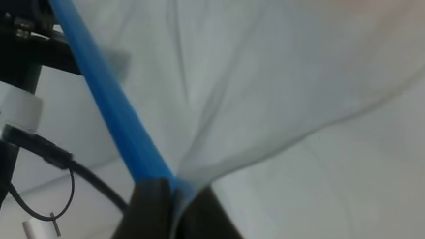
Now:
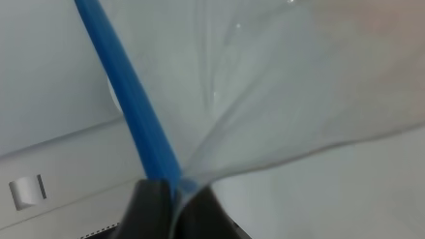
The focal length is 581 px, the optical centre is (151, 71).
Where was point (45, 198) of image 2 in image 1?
[59, 236]
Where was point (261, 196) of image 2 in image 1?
[271, 224]
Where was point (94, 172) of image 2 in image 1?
[106, 206]
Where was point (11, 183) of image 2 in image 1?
[24, 222]
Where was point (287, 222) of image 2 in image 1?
out of view
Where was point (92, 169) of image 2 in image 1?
[104, 203]
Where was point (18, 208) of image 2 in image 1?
out of view
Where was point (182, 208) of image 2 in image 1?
on the gripper
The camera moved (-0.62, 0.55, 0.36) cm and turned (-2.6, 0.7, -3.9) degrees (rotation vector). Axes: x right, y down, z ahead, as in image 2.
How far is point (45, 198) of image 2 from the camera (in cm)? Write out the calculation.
Same point in image 1: (59, 236)
Lens distortion: small
Without the rotation = (59, 236) rotated by (2.6, -0.7, 3.9) degrees = (43, 201)
Shift in y = 201 - 198 = 3 px, too small to triangulate
Depth by eye ≈ 110.4 cm
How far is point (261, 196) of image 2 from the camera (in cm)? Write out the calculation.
Same point in image 1: (271, 224)
Lens distortion: small
Without the rotation = (271, 224) rotated by (2.6, -0.7, 3.9) degrees = (253, 203)
Shift in x = 253 - 261 = -8 px, too small to triangulate
Depth by eye ≈ 40.8 cm
